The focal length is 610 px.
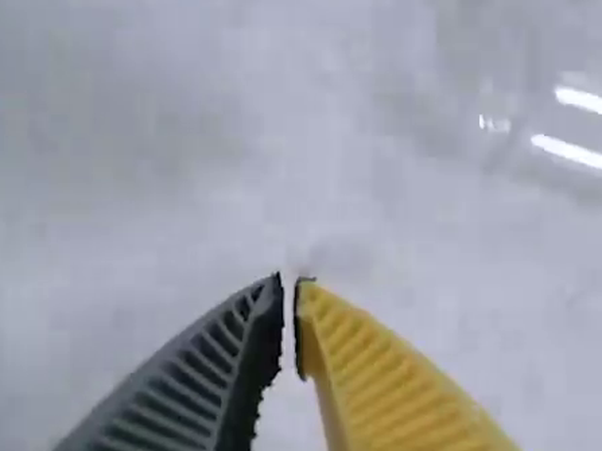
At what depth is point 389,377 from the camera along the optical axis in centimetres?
10.4

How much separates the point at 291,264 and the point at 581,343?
0.292 ft

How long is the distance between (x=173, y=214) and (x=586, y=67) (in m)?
0.122

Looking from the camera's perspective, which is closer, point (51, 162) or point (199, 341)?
point (199, 341)

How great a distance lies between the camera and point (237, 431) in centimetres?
9.8

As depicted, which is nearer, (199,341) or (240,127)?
(199,341)

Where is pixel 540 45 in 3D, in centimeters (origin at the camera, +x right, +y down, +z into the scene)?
(6.5, -4.9, 16.0)

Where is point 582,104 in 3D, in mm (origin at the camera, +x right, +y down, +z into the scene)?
(77, -33, 163)

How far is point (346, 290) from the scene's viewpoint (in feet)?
0.584

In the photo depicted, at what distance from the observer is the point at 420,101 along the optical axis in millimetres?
164

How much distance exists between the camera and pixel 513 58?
161 millimetres

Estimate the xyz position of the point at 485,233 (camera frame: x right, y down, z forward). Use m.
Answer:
(0.053, 0.002, 0.172)

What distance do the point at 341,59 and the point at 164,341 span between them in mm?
96

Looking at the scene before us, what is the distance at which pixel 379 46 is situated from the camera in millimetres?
161

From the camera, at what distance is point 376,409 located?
9.7 centimetres

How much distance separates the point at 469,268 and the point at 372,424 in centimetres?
9.1

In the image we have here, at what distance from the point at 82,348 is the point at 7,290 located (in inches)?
1.07

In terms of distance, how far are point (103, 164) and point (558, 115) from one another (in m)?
0.127

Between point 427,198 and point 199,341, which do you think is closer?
point 199,341

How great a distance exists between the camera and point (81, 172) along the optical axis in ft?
0.568

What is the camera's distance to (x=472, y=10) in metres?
0.158
